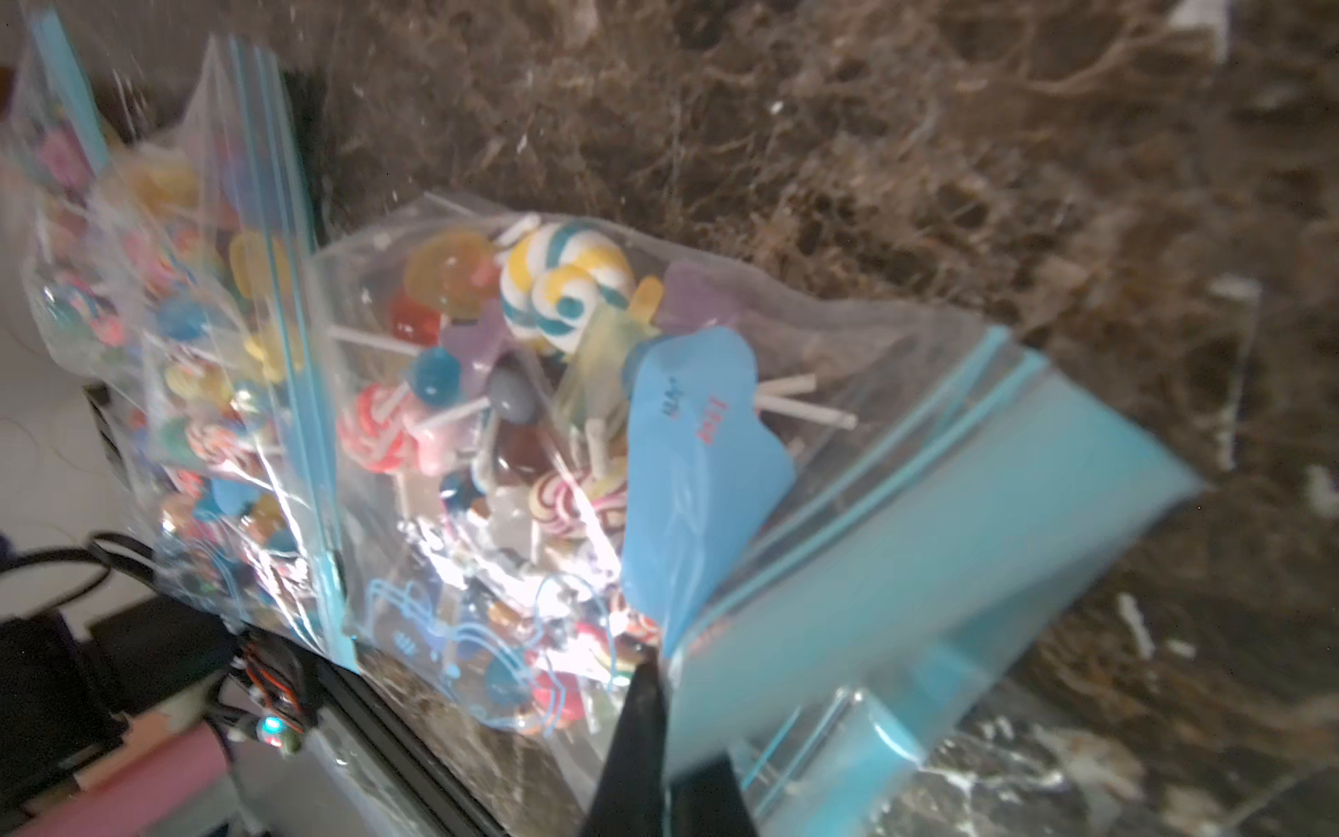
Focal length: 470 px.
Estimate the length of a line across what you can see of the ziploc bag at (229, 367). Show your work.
Physical size: about 23.6 cm
Edges: (183, 119), (278, 627)
Size in pixels = sqrt((278 - 183)^2 + (627 - 119)^2) = 517 px
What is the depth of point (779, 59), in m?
0.08
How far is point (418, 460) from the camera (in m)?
0.12
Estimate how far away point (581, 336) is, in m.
0.09
